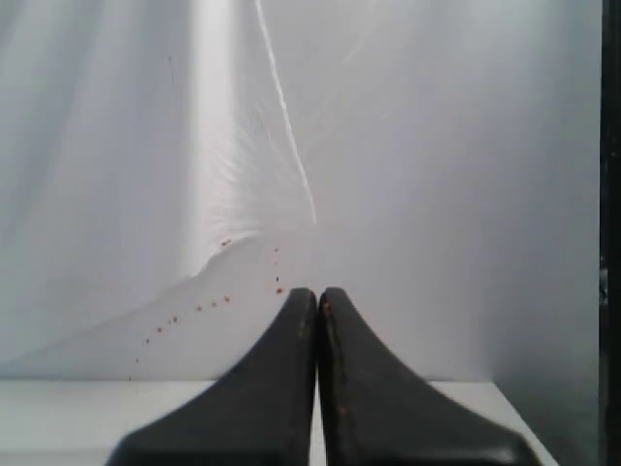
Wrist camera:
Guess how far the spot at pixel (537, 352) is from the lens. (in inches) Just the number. 30.7
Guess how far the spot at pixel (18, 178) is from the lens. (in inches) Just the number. 28.5
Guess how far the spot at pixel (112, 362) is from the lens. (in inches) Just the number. 31.4
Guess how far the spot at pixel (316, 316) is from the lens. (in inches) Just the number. 4.0
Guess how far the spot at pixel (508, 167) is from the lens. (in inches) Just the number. 29.3
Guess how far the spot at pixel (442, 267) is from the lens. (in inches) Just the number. 30.4
